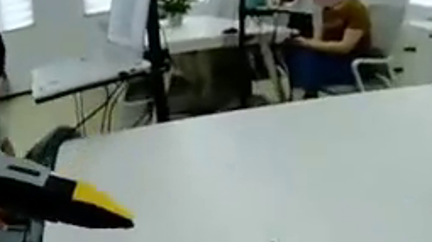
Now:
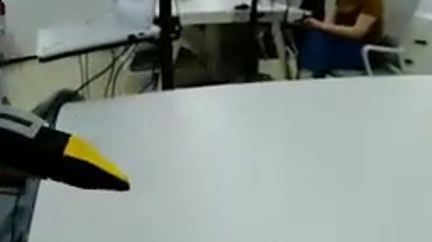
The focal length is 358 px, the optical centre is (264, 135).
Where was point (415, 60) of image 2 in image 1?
[405, 67]
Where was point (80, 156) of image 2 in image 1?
[87, 200]
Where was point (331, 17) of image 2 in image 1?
[319, 34]
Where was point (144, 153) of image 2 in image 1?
[145, 186]
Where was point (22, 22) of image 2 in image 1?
[15, 61]
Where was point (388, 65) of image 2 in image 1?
[379, 75]
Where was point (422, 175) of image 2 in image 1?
[413, 187]
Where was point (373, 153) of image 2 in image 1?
[364, 170]
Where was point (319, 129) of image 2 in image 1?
[310, 151]
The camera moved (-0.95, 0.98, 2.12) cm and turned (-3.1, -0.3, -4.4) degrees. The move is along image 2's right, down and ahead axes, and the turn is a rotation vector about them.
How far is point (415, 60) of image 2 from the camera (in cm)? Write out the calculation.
In image 1: (405, 67)
Lens distortion: too large to triangulate
Depth ≈ 321.5 cm
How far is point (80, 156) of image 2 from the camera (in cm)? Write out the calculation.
In image 1: (87, 200)
Lens distortion: too large to triangulate
Depth ≈ 20.0 cm
